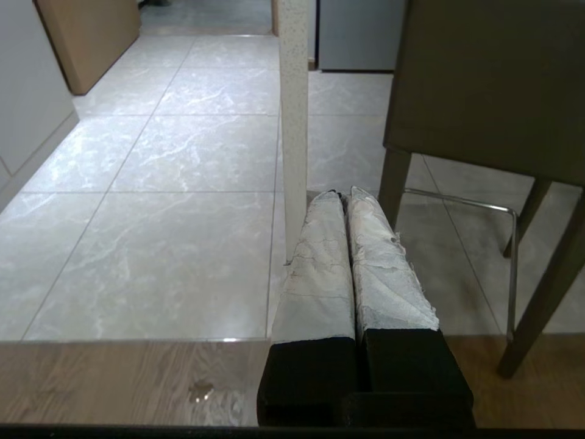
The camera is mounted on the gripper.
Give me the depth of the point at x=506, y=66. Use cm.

51.4

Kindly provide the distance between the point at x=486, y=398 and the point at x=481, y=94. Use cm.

67.8

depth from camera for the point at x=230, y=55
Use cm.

244.7

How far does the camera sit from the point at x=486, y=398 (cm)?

86.1

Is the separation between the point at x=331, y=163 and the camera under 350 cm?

Yes.

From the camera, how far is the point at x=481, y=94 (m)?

0.546

